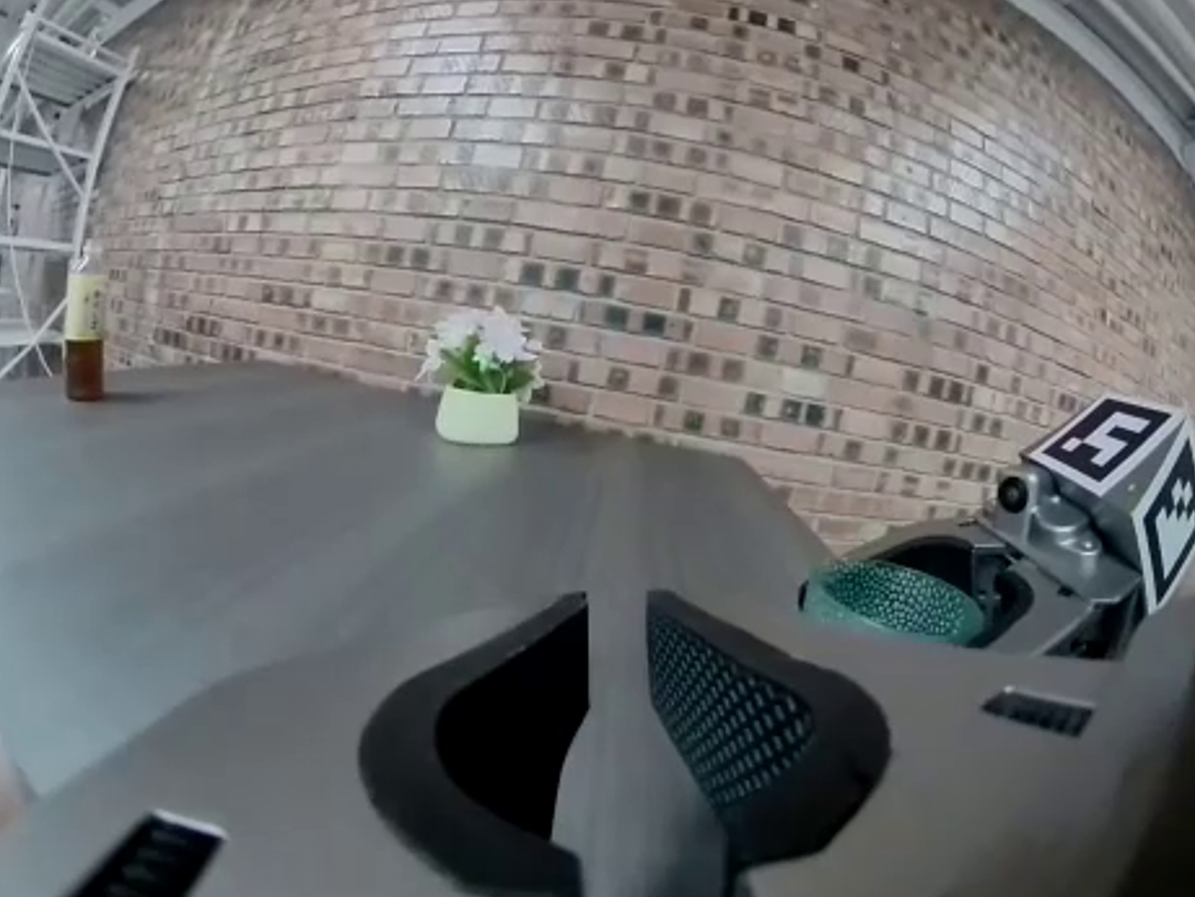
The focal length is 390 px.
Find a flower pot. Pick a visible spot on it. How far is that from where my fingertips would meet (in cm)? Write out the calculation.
Where the fingertips would meet: at (650, 571), depth ≈ 11.0 cm
Flower pot: at (473, 418), depth ≈ 53.9 cm
Forward = object depth − fingertip depth = 53.9 − 11.0 = 42.9 cm
Right of the fingertips ≈ -22.3 cm
Down from the fingertips ≈ -1.4 cm
Distance = √(forward² + right² + down²) = √(42.9² + (-22.3)² + (-1.4)²) = 48.4 cm
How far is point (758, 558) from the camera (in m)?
0.37
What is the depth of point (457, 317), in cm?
54.1
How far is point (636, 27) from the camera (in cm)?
68.9
